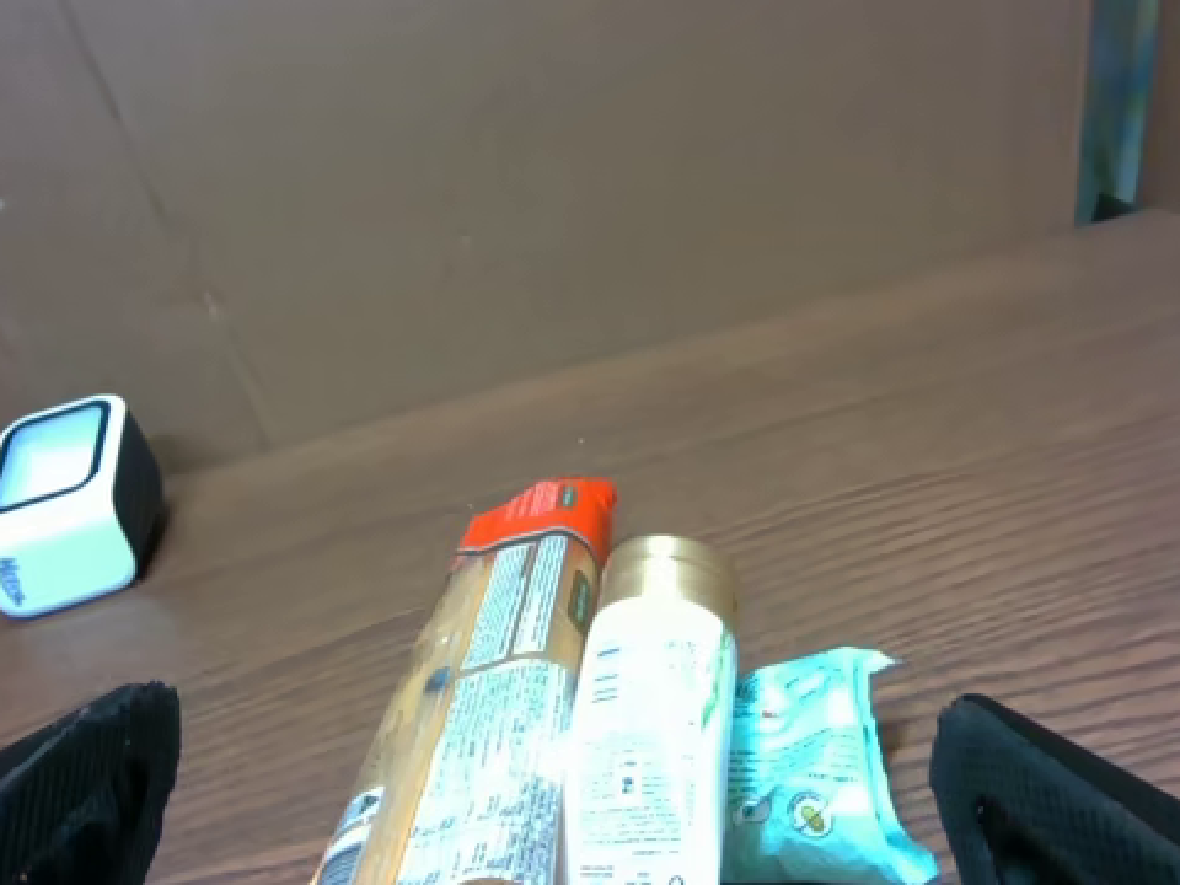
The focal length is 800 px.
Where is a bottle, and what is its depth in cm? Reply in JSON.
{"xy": [657, 672], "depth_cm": 23.5}
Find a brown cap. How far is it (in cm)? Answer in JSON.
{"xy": [664, 566], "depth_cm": 26.3}
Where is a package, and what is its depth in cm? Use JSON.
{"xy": [456, 797], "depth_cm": 22.8}
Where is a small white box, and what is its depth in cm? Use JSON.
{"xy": [67, 507], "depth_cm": 47.3}
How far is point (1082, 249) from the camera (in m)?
0.60
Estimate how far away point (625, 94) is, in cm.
54.9
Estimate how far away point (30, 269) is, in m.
0.56
